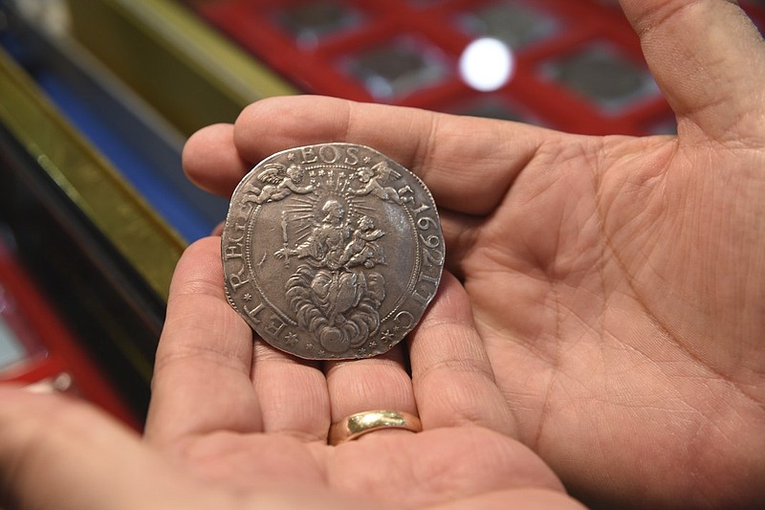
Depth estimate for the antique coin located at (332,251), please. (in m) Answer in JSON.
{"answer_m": 0.250}
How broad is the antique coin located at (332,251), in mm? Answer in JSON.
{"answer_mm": 53}
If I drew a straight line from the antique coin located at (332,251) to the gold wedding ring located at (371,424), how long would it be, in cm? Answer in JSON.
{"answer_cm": 4.7}
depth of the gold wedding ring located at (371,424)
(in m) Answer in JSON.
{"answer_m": 0.224}
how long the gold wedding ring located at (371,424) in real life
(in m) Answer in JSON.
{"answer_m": 0.020}
